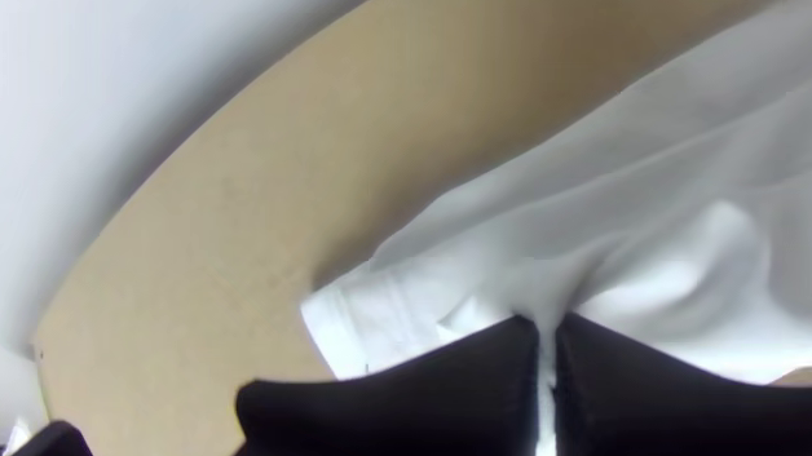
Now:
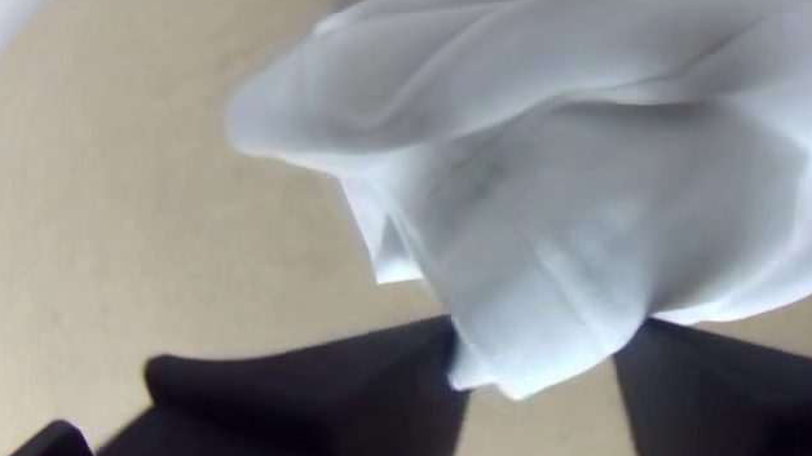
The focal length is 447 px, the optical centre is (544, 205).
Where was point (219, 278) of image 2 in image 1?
hidden
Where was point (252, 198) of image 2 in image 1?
[316, 373]
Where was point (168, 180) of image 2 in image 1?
[255, 366]
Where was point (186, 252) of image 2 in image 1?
hidden
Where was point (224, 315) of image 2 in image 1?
hidden
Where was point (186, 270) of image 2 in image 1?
hidden
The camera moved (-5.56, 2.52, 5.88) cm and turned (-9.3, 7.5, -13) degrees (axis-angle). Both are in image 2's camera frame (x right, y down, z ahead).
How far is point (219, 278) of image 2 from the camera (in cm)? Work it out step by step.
Match in image 1: hidden, so can't triangulate
Depth ≈ 11.5 cm
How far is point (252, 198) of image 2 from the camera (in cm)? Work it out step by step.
Match in image 1: (316, 373)
Lens distortion: too large to triangulate
Depth ≈ 12.2 cm
